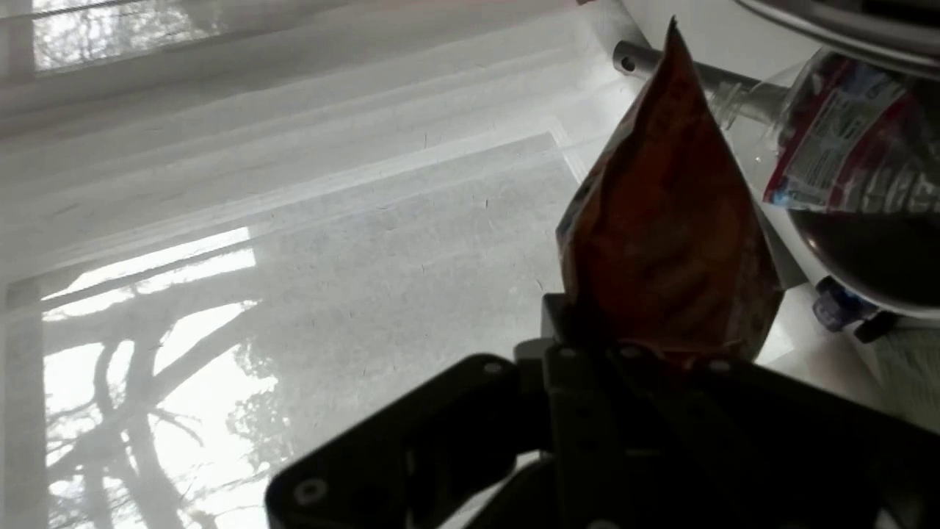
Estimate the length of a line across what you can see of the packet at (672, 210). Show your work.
Physical size ≈ 5.9 cm
Edges: (561, 266), (742, 175)
Size in the image = sqrt((742 - 561)^2 + (266 - 175)^2) = 203 px
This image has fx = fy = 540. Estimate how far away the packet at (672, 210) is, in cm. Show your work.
Distance = focal length * physical size / size in the image = 540 * 5.9 / 203 = 15.7 cm
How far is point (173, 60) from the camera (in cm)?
53.8
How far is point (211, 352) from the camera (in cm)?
43.5
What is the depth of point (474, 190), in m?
0.495
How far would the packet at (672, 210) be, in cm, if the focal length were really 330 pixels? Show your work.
Distance = focal length * physical size / size in the image = 330 * 5.9 / 203 = 9.6 cm
